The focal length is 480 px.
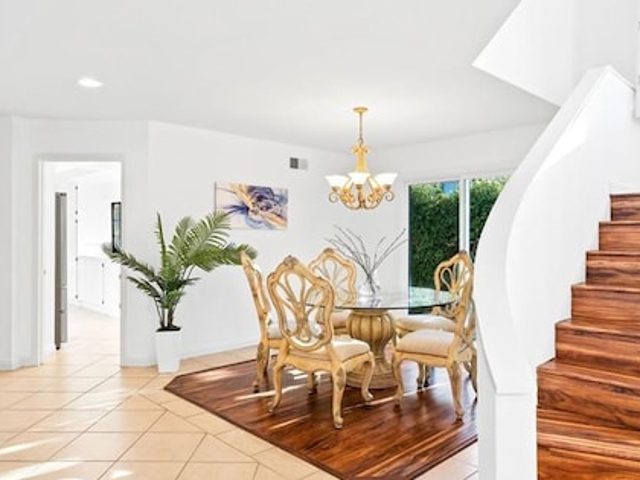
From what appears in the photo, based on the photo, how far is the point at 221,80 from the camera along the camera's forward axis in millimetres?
3520

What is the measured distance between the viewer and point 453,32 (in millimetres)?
2715

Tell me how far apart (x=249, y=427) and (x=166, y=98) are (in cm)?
264

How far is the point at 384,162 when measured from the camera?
6.43 meters

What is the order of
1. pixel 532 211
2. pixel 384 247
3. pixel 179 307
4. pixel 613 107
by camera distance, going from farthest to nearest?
pixel 384 247
pixel 179 307
pixel 613 107
pixel 532 211

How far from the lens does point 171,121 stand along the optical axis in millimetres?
4730

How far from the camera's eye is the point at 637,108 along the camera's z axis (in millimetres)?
3304

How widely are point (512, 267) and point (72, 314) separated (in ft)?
25.1

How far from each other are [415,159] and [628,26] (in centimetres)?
265

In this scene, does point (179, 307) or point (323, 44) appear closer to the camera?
point (323, 44)

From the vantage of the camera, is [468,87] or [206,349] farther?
[206,349]

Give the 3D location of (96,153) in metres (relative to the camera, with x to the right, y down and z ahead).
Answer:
(-2.16, -0.85, 4.70)

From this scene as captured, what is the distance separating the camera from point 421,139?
225 inches

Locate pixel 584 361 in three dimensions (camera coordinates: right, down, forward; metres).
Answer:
(1.22, 0.56, 2.21)

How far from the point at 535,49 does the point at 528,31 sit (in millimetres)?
164

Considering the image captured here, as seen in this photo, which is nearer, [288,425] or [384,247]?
[288,425]

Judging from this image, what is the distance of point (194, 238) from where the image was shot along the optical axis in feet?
14.8

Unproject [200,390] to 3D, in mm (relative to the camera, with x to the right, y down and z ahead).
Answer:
(-946, 1195, 3898)

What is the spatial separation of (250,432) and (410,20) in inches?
103

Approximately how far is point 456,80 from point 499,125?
5.69 feet

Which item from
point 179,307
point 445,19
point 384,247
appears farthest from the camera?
point 384,247

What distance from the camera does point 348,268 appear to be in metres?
4.52

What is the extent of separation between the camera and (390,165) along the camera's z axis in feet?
20.8
